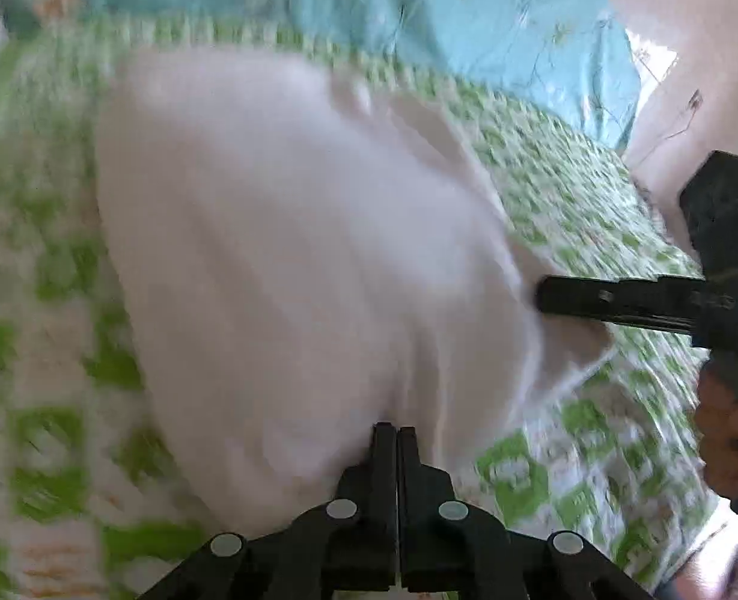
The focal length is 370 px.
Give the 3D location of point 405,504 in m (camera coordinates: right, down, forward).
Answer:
(0.009, 0.049, 0.080)

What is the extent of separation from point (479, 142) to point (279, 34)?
0.30 m

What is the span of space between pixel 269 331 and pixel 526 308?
0.13 m

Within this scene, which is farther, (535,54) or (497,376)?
(535,54)

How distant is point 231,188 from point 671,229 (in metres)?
2.04

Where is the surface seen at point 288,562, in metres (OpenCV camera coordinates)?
(-0.017, 0.050, 0.058)

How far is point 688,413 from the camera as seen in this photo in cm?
22.1

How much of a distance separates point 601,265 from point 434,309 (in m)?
0.29

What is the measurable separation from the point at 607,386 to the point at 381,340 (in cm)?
18.8

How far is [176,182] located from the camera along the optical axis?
14.7 centimetres

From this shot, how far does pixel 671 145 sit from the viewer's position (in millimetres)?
1116

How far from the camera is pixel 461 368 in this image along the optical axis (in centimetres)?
15.0

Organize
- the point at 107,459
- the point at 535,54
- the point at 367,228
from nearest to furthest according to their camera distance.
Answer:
the point at 107,459, the point at 367,228, the point at 535,54

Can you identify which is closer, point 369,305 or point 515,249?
point 369,305

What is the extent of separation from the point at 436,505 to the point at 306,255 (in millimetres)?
106

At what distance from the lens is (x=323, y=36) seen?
422 millimetres

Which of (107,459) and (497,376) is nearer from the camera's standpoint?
(107,459)

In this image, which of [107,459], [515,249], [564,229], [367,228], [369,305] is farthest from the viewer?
[564,229]

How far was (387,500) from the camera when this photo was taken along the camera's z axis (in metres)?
0.08

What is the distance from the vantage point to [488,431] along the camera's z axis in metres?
0.14

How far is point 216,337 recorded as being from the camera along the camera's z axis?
12.1 centimetres

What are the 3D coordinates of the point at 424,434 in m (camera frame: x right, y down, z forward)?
(0.020, 0.049, 0.130)

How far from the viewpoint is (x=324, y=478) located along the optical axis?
0.355ft
